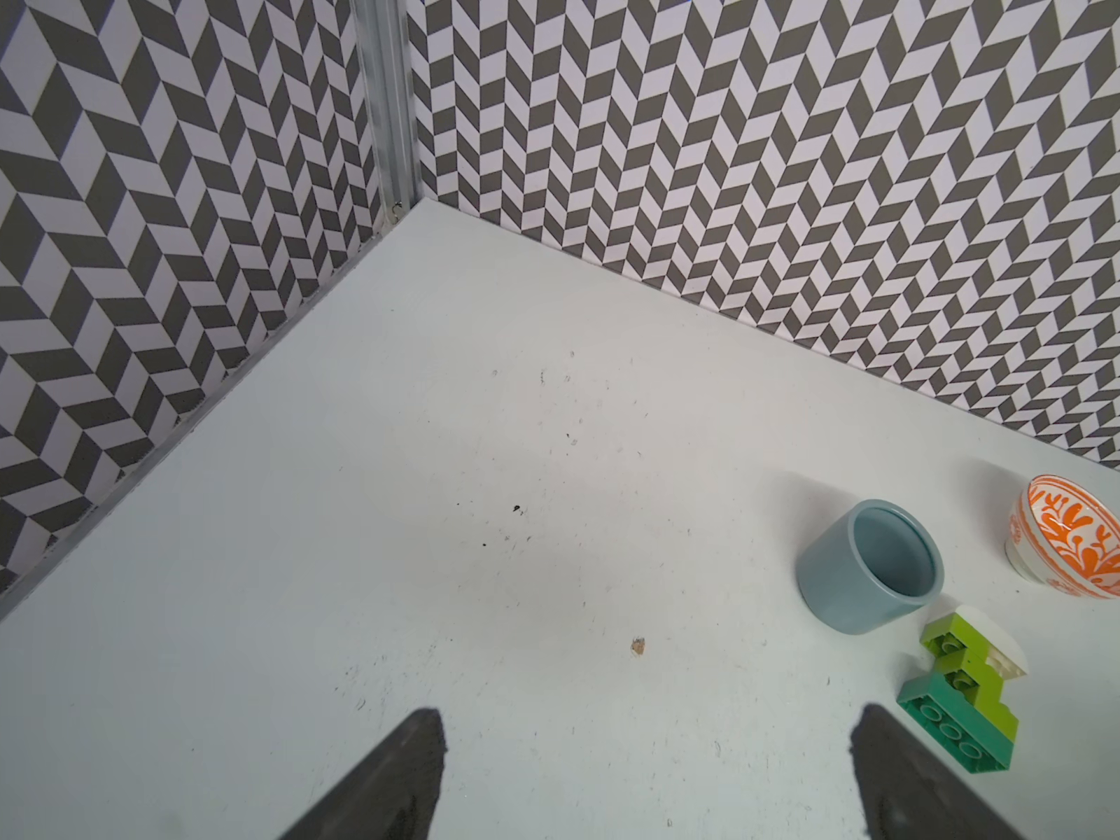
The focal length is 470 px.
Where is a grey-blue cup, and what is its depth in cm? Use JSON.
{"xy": [857, 582], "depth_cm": 32.2}
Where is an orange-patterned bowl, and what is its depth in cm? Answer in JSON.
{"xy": [1095, 547], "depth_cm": 45.1}
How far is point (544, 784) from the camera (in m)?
0.266
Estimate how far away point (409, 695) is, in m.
0.273
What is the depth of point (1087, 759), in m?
0.362
